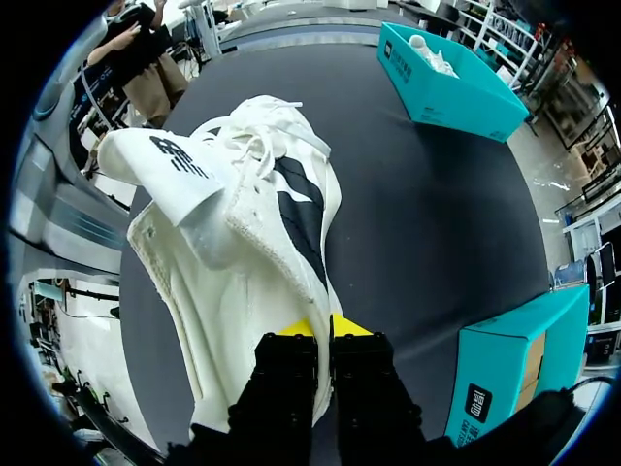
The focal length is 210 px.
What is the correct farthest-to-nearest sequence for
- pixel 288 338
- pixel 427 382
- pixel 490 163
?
pixel 490 163 > pixel 427 382 > pixel 288 338

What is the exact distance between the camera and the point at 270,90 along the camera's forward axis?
38.8 centimetres

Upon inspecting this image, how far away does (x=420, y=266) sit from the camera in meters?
0.270

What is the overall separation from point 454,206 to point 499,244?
0.121 meters

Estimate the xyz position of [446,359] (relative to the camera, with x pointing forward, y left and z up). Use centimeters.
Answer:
(23.0, -18.4, -18.3)

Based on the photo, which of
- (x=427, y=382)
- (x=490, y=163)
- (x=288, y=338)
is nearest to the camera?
(x=288, y=338)

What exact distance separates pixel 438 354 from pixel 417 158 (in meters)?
0.328

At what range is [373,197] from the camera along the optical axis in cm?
30.0

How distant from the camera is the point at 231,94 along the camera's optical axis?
0.396 meters

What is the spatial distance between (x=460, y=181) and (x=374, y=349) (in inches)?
14.17

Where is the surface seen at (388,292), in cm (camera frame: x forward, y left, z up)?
(26.2, -8.5, -7.3)

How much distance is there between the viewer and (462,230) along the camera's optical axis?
11.15 inches

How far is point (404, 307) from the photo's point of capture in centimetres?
25.6

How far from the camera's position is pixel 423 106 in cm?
30.1

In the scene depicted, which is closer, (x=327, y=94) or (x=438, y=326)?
(x=438, y=326)

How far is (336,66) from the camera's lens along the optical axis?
41.9 centimetres

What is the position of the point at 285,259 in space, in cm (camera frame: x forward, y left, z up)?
(9.9, 2.0, -1.0)

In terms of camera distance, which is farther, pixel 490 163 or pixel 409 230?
pixel 490 163

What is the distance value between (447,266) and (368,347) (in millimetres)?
251

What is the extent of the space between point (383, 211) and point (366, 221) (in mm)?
33

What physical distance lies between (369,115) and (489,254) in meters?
0.351

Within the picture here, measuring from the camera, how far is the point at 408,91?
0.330 metres

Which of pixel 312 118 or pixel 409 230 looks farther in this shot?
pixel 312 118
